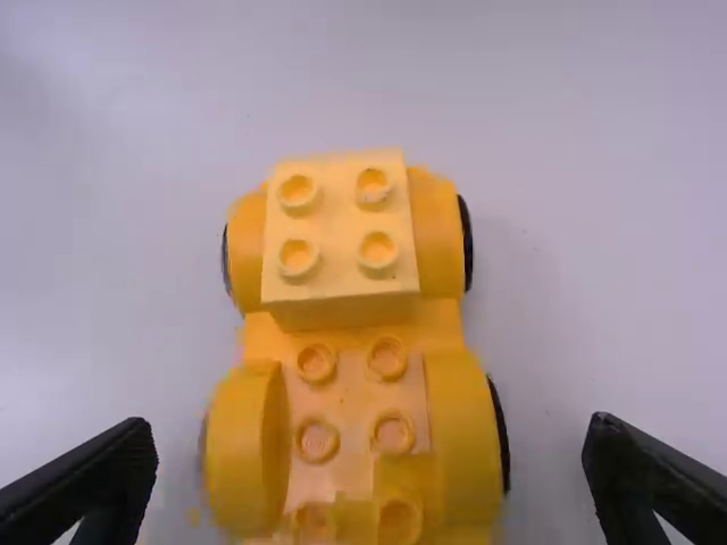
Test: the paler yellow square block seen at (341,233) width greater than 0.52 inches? Yes.
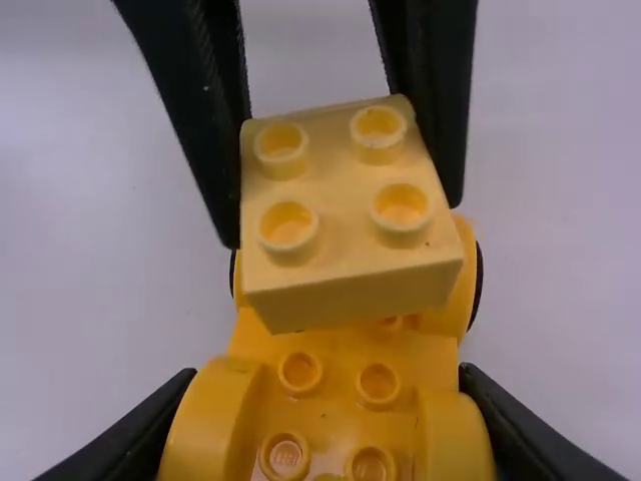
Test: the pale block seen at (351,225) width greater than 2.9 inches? No.
